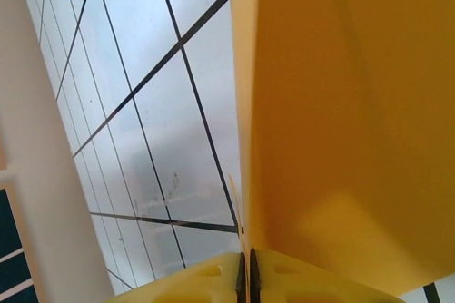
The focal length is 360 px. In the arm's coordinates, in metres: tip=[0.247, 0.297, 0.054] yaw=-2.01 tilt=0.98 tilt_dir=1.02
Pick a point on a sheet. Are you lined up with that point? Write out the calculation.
Sheet: at (386, 96)
Spot straight below the gripper: (351, 218)
Gap right in the picture ~ 0.006 m
Gap up in the picture ~ 0.041 m
Picture right, in the arm's axes = (cos(yaw), sin(yaw)) = (cos(-2.01), sin(-2.01)) = (-0.425, -0.905)
Picture up, in the arm's axes = (-sin(yaw), cos(yaw)) = (0.905, -0.425)
Move = gap right * picture right + gap up * picture up = 0.006 * (-0.425, -0.905) + 0.041 * (0.905, -0.425) = (0.035, -0.023) m
Target = tip + move = (0.247, 0.297) + (0.035, -0.023) = (0.282, 0.274) m
Distance to move = sqrt(0.035**2 + (-0.023)**2) = 0.042 m
Lined up (within 0.02 m)? 0.042 >= 0.02, so no
